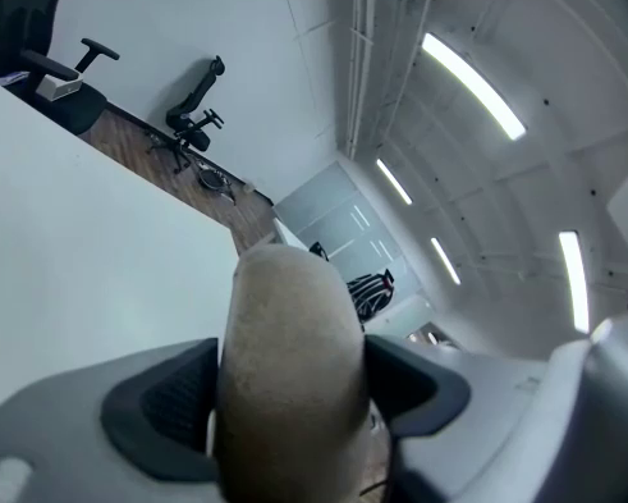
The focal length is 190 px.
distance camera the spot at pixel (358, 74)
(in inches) 83.3
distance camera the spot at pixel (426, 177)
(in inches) 147.1
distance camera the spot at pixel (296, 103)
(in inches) 96.9
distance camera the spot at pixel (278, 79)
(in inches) 75.5
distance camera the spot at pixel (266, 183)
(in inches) 158.1
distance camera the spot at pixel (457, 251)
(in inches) 169.2
